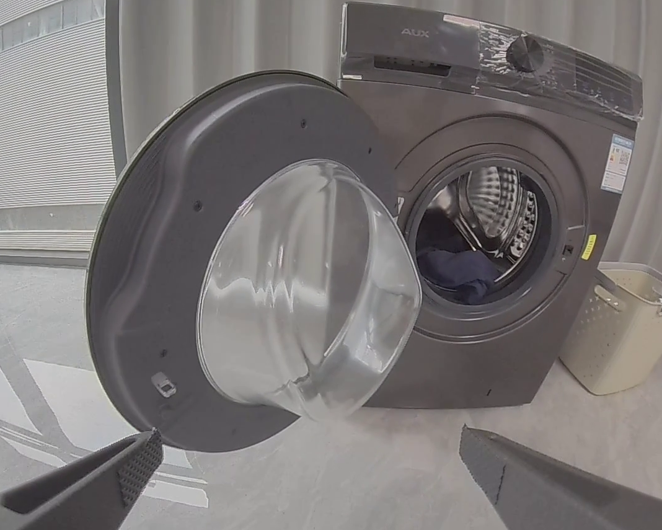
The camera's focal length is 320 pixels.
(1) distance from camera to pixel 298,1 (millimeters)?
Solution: 799 millimeters
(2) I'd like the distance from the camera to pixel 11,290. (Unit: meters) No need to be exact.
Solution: 1.05 meters
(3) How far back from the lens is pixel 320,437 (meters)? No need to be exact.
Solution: 0.67 meters
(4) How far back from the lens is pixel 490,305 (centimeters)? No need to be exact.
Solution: 63 centimeters
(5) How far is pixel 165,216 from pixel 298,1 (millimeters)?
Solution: 967 millimeters
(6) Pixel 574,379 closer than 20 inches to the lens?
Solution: No
